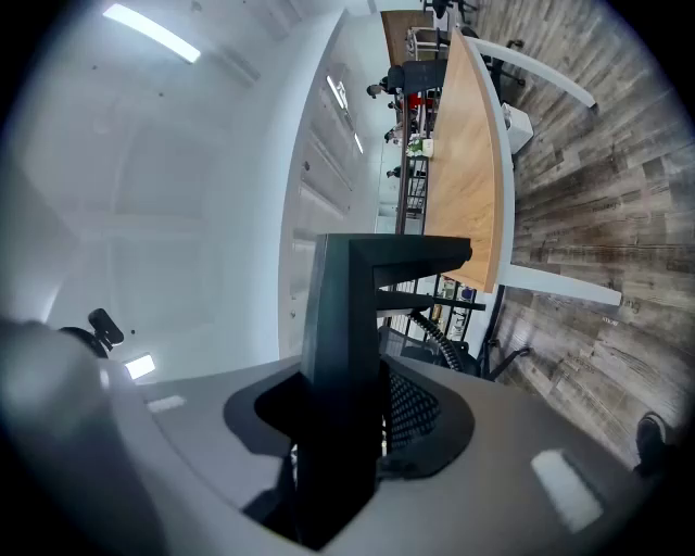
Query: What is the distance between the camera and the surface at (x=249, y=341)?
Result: It's 2.03 metres away.
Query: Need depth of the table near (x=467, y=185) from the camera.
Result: About 0.40 metres from the camera.
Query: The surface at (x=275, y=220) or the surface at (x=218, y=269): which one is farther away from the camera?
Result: It would be the surface at (x=218, y=269).
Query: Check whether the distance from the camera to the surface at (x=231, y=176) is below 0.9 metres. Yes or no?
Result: No.
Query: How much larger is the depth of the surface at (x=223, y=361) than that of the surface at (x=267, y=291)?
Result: The surface at (x=223, y=361) is farther by 0.33 metres.
